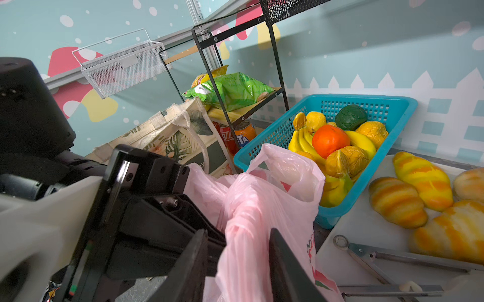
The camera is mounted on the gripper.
* **lateral move to align with the white tray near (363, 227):** Right 22.5 cm
* **end effector to the white tray axial:** 14.1 cm
